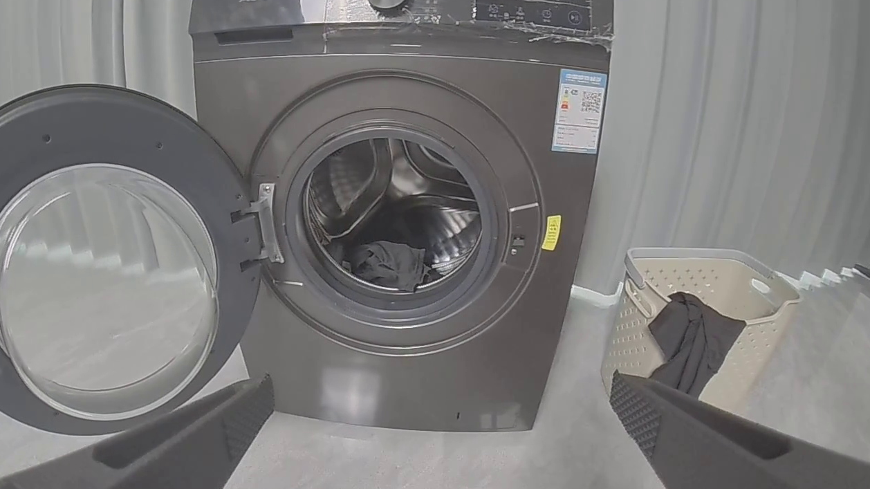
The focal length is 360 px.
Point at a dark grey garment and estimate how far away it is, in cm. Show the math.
Pixel: (391, 265)
Edge pixels: (349, 255), (427, 272)
Apparent span = sqrt((427 - 349)^2 + (272 - 255)^2) = 80 px
Real span ≈ 17.1 cm
Distance = focal length * real span / apparent span = 360 * 17.1 / 80 = 77.0 cm
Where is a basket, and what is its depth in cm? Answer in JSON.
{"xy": [727, 279], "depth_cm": 76.8}
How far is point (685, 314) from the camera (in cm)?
53.5
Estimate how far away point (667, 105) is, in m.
1.007
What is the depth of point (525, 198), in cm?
51.2
